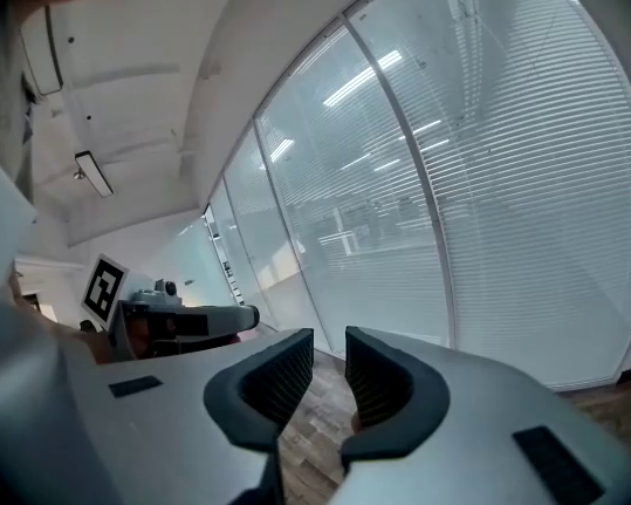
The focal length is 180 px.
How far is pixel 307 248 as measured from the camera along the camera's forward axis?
4.697 ft

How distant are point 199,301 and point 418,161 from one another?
4431 mm

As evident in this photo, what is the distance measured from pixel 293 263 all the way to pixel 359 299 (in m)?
0.714

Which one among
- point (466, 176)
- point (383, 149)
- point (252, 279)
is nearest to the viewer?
point (466, 176)

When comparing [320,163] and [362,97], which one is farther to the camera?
[320,163]

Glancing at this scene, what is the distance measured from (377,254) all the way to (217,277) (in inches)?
154.35

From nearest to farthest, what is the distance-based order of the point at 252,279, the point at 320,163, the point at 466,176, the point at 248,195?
the point at 466,176 < the point at 320,163 < the point at 248,195 < the point at 252,279

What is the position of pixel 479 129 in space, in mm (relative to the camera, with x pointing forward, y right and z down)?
(442, 651, -487)

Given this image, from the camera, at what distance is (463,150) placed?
0.524 m

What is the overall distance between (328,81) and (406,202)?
0.869 meters

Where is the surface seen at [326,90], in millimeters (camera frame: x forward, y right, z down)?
(831, 48, -977)

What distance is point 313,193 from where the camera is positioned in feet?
3.906

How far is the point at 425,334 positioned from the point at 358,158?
1099 mm

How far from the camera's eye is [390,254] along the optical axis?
3.056 feet

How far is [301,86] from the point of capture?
0.928m

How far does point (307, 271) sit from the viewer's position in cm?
153.1

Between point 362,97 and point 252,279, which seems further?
point 252,279

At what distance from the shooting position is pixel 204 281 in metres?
3.660

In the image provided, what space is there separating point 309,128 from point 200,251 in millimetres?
3765

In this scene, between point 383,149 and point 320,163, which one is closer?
point 383,149

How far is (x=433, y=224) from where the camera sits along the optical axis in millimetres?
714

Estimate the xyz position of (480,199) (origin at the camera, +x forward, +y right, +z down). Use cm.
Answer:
(54.1, 68.4, -21.2)

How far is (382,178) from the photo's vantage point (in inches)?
32.44
